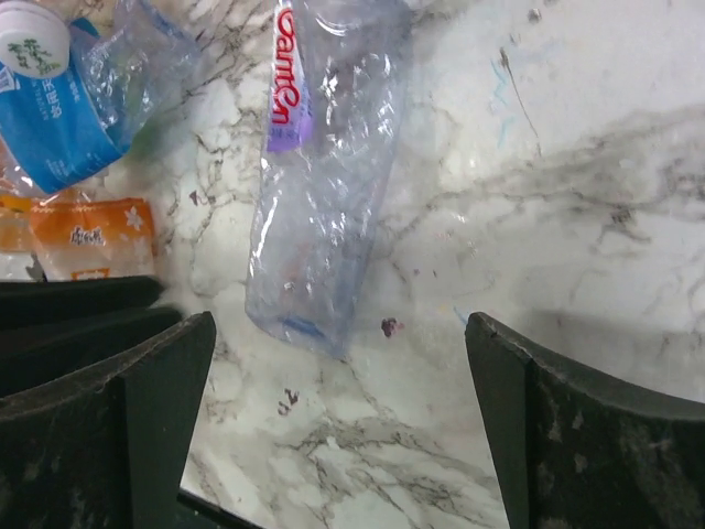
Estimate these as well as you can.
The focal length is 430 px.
The camera sees the spot at column 139, row 162 at a depth of 11.7 inches.
As the crow flies, the spot at column 512, row 143 to the spot at column 242, row 443 is 9.1 inches.
The distance of the spot at column 415, row 244 from the spot at column 594, row 125 is about 3.2 inches.
The spot at column 474, row 374 and the spot at column 553, row 28 sit about 4.9 inches from each other.
The camera is separated from the spot at column 415, row 244 by 7.5 inches.
Looking at the spot at column 242, row 443 and the spot at column 594, row 125, the one further back is the spot at column 242, row 443.
Depth comparison of the spot at column 512, row 143 and the spot at column 474, row 374: the farther is the spot at column 512, row 143.
